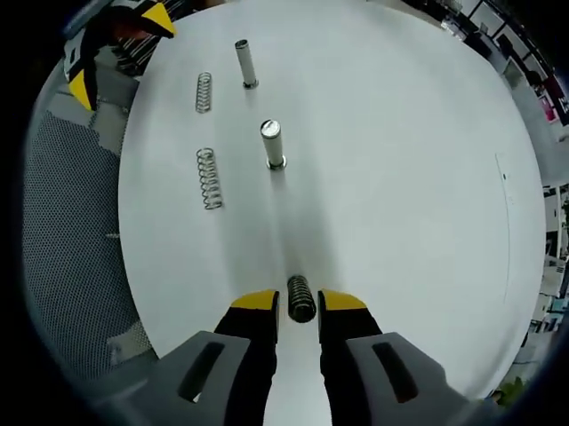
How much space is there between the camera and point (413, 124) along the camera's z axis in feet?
0.544

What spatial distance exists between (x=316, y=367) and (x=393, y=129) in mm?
254

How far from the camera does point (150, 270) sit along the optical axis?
5.58 inches

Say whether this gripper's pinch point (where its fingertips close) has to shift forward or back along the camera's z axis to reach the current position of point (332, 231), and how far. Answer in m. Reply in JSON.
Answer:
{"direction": "forward", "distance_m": 0.025}

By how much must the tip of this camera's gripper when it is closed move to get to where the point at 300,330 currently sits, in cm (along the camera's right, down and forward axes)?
(0.4, 4.2, 1.4)

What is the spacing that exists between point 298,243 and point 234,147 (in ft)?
0.328

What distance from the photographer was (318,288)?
145 mm

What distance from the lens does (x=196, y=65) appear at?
169 millimetres

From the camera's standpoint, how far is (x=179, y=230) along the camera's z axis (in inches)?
5.79

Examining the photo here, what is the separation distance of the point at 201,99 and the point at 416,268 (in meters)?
0.282

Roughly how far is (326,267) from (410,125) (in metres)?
0.178

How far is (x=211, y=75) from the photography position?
166mm

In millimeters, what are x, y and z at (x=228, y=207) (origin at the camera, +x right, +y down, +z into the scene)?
(-53, -3, 150)

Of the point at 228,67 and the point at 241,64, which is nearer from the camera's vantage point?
the point at 241,64

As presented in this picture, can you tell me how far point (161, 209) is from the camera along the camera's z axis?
0.149m

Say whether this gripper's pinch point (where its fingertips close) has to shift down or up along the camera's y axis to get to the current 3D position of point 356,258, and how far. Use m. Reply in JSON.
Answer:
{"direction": "up", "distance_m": 0.022}

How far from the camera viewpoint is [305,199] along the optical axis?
15.3 cm

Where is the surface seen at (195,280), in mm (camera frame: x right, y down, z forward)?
(-85, 60, 143)

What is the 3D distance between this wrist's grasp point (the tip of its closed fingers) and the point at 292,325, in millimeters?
39

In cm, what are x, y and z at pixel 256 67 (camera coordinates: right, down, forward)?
(-4.0, -16.5, 16.8)

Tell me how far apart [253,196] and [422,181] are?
0.166 m

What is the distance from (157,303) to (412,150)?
0.308 meters

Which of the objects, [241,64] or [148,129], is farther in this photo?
[148,129]

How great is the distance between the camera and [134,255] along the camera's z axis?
143mm
